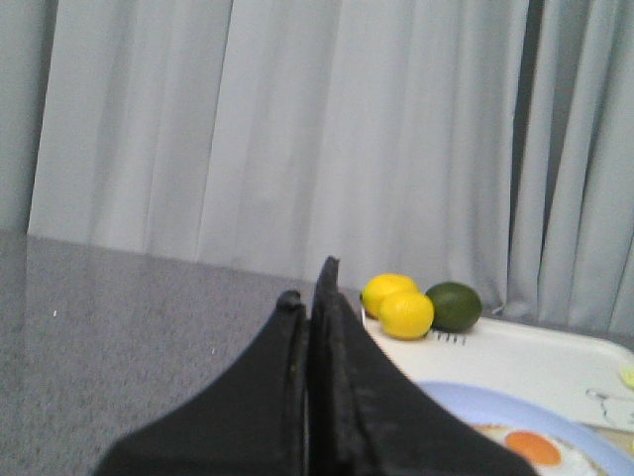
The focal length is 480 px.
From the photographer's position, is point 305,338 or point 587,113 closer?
point 305,338

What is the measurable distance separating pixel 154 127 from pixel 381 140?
1.223 feet

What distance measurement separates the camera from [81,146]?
31.51 inches

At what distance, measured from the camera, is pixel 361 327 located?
3.94 inches

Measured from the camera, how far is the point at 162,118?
790 millimetres

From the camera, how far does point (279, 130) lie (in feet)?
2.618

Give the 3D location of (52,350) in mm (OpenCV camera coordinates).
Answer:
(-249, 126, 458)

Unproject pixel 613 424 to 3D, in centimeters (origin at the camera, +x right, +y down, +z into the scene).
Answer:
(29.2, 20.6, 48.2)

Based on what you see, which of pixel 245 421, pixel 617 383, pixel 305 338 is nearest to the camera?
pixel 245 421

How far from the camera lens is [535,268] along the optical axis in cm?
80.9

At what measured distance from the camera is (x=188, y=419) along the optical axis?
6.4 cm

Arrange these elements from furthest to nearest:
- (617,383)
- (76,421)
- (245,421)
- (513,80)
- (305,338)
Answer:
1. (513,80)
2. (617,383)
3. (76,421)
4. (305,338)
5. (245,421)

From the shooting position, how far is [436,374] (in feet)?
1.754

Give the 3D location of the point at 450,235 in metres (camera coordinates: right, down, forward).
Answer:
(0.224, 0.033, 0.822)

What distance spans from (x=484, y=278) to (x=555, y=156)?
228 millimetres

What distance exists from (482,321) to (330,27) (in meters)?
0.511

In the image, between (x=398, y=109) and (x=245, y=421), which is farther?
(x=398, y=109)

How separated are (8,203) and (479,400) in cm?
78.3

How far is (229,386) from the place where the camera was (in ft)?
0.248

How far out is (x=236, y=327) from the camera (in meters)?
0.578

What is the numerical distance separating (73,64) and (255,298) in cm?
47.4

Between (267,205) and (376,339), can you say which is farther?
(267,205)

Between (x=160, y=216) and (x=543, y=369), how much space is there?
0.609 meters
